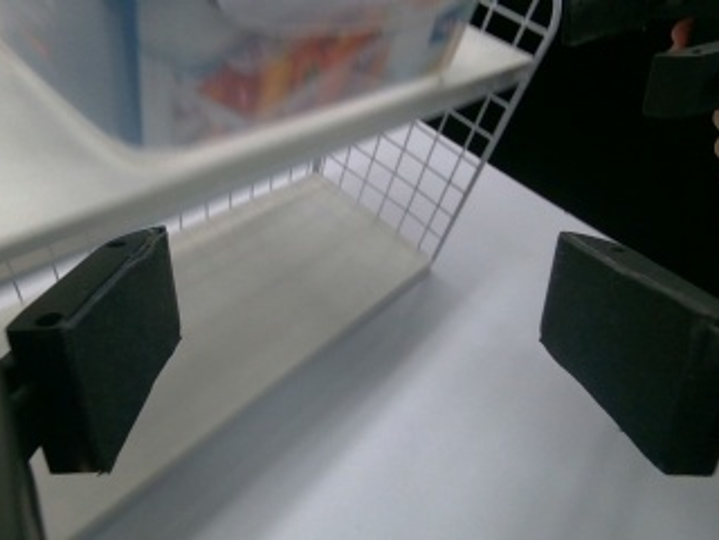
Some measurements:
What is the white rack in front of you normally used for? Storing or displaying items
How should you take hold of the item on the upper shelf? Gently, without squeezing too hard
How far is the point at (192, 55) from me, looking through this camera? Around 5.2 in.
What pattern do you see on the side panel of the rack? It has a grid of thin wires crossing each other.
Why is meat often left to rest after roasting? So it keeps its juices
